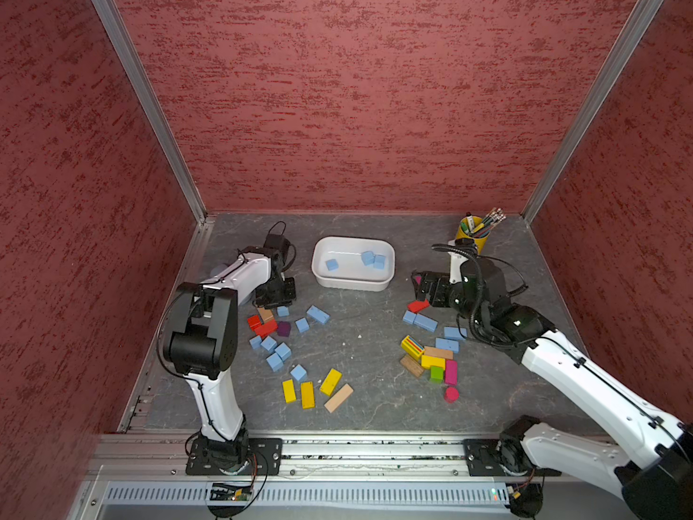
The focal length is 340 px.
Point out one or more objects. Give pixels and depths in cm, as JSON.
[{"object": "long tan wooden block", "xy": [333, 402], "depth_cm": 82.1}, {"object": "magenta cylinder block", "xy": [451, 394], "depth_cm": 82.8}, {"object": "yellow long block", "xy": [330, 383], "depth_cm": 85.0}, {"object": "striped yellow block", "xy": [410, 345], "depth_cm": 89.9}, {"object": "pens in can", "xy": [481, 229], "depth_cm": 101.7}, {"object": "brown wooden block", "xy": [407, 360], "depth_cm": 88.6}]
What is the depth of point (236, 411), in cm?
66.1
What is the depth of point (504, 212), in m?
1.003
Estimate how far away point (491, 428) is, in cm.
80.2
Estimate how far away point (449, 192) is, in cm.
117.5
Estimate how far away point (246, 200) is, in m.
1.218
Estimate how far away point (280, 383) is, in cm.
85.3
